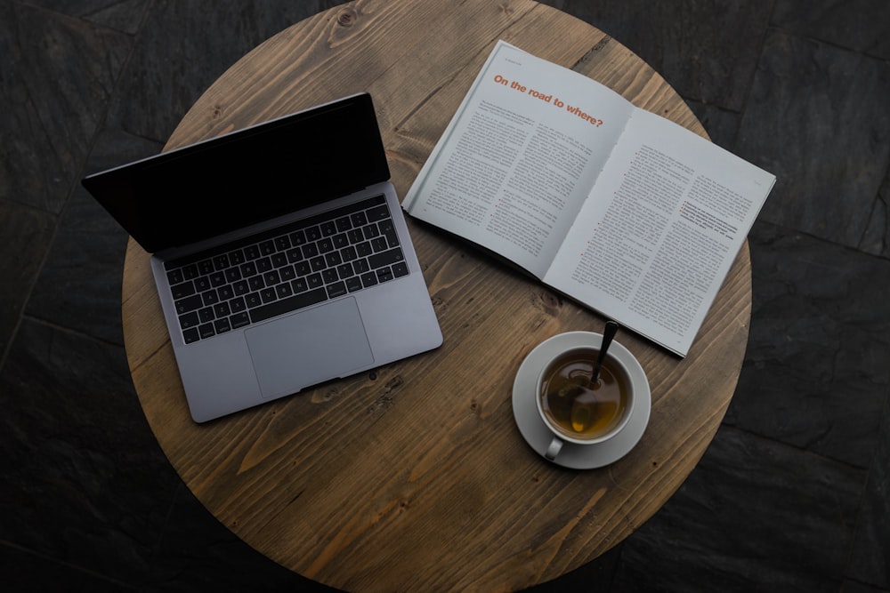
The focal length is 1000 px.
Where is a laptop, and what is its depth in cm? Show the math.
Position in the image: (277, 256)
Edges: (141, 160), (418, 352)
Span in pixels = sqrt((418 - 141)^2 + (352 - 160)^2) = 337 px
Actual span ≈ 38.5 cm
Depth = focal length * actual span / span in pixels = 1000 * 38.5 / 337 = 114.2 cm
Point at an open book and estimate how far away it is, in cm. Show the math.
Position in the image: (592, 196)
Edges: (450, 124), (731, 262)
Span in pixels = sqrt((731 - 450)^2 + (262 - 124)^2) = 313 px
Actual span ≈ 36.2 cm
Depth = focal length * actual span / span in pixels = 1000 * 36.2 / 313 = 115.7 cm
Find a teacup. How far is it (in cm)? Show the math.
Position in the image: (583, 398)
Edges: (552, 460), (607, 352)
Span in pixels = sqrt((607 - 552)^2 + (460 - 352)^2) = 121 px
Actual span ≈ 13.4 cm
Depth = focal length * actual span / span in pixels = 1000 * 13.4 / 121 = 110.7 cm
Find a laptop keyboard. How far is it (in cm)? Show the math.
Position in the image: (286, 268)
Edges: (175, 306), (396, 235)
Span in pixels = sqrt((396 - 175)^2 + (306 - 235)^2) = 232 px
Actual span ≈ 26.6 cm
Depth = focal length * actual span / span in pixels = 1000 * 26.6 / 232 = 114.7 cm
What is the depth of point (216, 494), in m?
1.130
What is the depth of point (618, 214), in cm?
115.6
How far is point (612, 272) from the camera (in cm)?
114.8
